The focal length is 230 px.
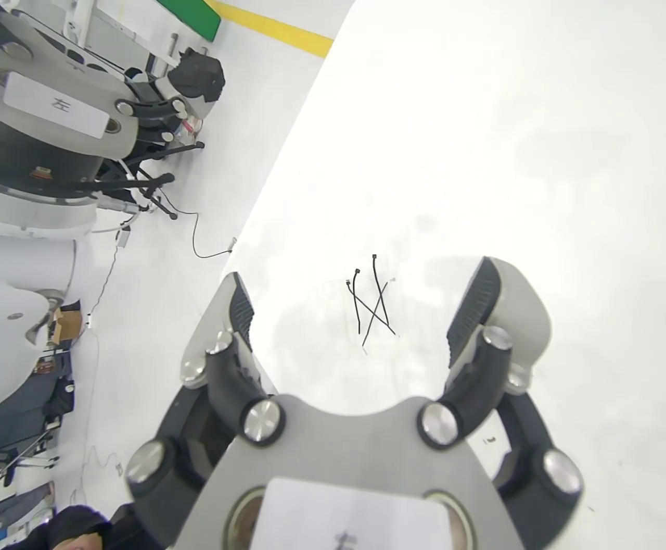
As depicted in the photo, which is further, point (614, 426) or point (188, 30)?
point (188, 30)

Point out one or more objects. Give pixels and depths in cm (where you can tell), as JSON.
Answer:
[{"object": "counter", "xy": [469, 130], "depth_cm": 25.9}, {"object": "ties", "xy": [380, 295]}]

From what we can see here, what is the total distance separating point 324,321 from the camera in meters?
0.337

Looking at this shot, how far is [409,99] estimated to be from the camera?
29.7 cm

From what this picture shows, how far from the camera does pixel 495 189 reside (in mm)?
240

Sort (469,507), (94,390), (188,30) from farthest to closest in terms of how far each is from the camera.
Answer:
(94,390) → (188,30) → (469,507)

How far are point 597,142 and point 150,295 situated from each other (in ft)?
9.457

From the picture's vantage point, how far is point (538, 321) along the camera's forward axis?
0.254ft

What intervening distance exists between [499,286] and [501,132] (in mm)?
236

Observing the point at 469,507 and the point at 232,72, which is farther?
the point at 232,72

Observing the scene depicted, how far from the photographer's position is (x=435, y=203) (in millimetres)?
271

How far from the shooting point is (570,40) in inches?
8.56

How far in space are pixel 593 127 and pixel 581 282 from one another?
0.137 metres

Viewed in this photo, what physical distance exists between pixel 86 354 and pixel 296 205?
13.518 ft

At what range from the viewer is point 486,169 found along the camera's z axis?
24.7 centimetres

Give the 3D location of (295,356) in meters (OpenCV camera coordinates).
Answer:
(-0.090, 0.155, 0.361)

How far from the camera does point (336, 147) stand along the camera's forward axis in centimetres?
35.1

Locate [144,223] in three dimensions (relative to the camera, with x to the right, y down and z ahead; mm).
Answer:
(-2066, -330, 2294)
